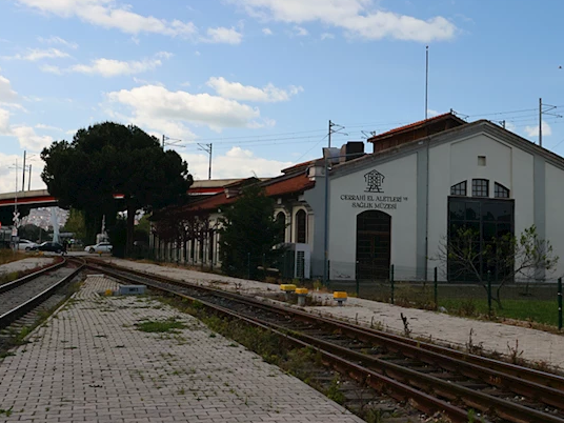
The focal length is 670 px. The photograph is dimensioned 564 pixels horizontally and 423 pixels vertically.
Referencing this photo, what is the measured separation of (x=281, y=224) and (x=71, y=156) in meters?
36.2

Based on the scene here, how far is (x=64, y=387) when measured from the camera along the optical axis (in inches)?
338

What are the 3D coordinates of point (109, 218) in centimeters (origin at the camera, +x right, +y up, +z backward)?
(-1797, -72, -7170)

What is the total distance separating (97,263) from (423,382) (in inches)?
1892

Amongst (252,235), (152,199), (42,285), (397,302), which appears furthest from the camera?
(152,199)

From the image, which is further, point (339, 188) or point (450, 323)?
point (339, 188)

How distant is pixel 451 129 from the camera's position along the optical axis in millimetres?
39395

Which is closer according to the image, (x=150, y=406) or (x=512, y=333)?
(x=150, y=406)

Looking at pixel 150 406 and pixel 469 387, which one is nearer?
pixel 150 406

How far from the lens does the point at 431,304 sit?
21.6 meters

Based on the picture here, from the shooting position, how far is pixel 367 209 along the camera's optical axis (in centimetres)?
3729

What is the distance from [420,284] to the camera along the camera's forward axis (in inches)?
1328

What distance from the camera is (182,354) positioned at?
11.6 meters

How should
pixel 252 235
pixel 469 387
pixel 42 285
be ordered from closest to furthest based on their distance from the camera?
pixel 469 387, pixel 42 285, pixel 252 235

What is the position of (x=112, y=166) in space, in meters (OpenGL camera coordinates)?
(-15.97, 4.21, -64.55)

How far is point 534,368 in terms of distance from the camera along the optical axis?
10.4 m

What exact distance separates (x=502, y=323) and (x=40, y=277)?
25100mm

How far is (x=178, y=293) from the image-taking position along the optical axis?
81.4 ft

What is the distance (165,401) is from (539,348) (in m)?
8.13

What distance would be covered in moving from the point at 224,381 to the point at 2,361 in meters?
3.66

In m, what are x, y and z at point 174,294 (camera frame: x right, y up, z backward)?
(-3.76, -2.89, -23.78)

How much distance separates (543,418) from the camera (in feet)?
22.5

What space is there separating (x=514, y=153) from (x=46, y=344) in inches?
1341
